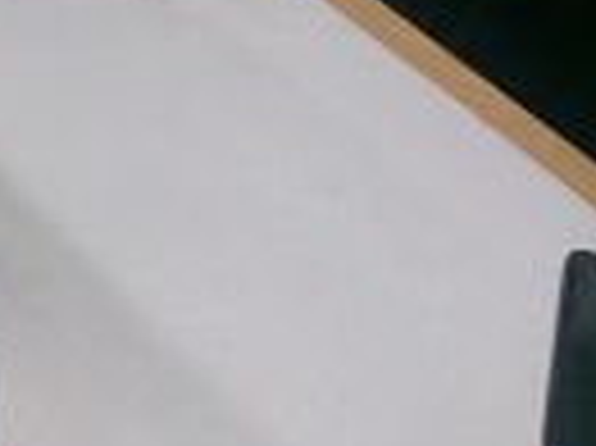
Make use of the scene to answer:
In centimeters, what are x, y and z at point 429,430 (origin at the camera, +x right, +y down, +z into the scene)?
(3.7, 6.0, 28.9)

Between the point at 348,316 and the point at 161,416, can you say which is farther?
the point at 348,316

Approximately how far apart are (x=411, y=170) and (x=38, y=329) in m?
0.200

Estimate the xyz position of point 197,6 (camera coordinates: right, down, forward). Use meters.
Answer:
(-0.046, -0.096, 0.444)

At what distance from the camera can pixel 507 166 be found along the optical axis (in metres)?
0.450

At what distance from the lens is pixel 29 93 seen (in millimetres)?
332

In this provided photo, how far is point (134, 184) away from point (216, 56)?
113 mm

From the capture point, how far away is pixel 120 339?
0.260 m

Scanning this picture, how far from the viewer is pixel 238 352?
0.278m

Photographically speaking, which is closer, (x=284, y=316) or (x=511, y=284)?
(x=284, y=316)

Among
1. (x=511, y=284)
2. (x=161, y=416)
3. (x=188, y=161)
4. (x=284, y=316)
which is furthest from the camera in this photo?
(x=511, y=284)

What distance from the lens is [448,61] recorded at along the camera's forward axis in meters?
0.587

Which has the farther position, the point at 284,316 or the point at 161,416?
the point at 284,316

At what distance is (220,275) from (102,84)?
9.9cm

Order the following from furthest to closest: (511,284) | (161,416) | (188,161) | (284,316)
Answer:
1. (511,284)
2. (188,161)
3. (284,316)
4. (161,416)

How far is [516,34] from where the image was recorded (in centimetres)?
164.8

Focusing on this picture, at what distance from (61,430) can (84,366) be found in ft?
0.074

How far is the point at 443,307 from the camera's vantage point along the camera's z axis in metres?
0.343

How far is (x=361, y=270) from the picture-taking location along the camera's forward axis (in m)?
0.337

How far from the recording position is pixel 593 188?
52.5cm

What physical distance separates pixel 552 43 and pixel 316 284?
141.7 centimetres

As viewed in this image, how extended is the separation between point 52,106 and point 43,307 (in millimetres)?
98

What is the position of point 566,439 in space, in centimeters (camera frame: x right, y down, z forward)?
(2.7, 2.2, 10.2)
